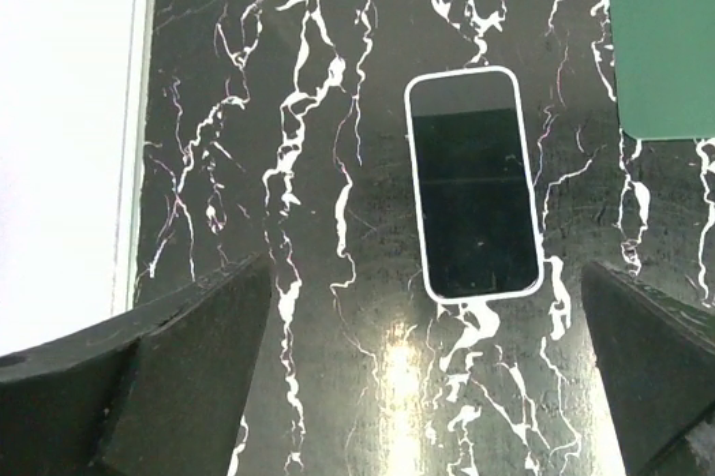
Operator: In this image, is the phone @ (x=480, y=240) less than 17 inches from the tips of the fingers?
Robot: yes
